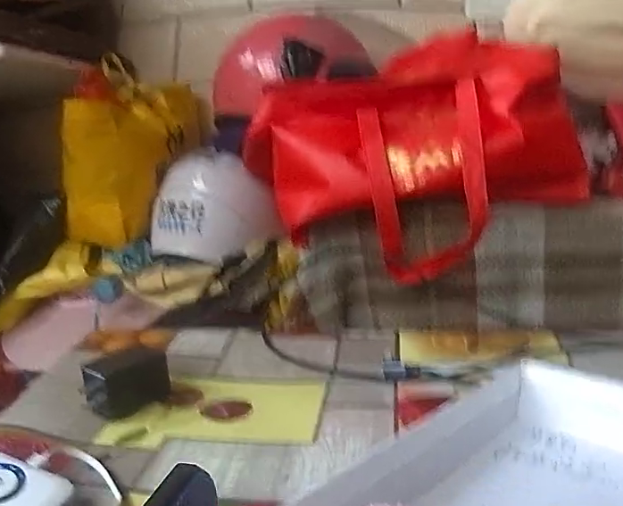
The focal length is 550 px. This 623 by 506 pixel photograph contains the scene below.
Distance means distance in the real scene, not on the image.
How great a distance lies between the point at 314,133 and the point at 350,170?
0.225ft

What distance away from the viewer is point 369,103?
2.103ft

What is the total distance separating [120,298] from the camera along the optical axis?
0.723 metres

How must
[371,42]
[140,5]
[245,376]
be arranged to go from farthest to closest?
[140,5], [371,42], [245,376]

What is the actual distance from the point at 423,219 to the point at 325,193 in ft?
0.378

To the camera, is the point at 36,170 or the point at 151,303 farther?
the point at 36,170

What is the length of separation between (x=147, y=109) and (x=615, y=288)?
2.356 ft

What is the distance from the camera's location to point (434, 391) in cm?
40.7

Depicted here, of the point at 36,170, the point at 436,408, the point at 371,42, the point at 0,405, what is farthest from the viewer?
the point at 36,170

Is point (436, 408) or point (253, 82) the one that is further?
point (253, 82)

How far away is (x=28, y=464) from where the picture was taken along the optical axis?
0.286m

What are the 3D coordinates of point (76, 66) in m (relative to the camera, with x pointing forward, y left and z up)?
(0.750, 0.367, 0.285)

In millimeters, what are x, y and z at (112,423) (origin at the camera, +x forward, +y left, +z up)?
(376, 152, -118)

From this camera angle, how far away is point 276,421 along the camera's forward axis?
1.229ft

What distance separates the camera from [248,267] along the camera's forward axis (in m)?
0.750

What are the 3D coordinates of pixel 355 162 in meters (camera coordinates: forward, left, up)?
(0.615, -0.047, 0.102)

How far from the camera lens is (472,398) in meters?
0.295

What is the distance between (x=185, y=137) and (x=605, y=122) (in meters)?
0.647

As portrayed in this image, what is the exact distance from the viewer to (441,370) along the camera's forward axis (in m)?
0.443

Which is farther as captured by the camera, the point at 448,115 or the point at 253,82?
the point at 253,82

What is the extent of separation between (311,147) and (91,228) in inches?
15.09

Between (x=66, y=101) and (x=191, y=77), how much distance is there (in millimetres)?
327

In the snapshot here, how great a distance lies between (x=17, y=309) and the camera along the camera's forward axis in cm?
78.5
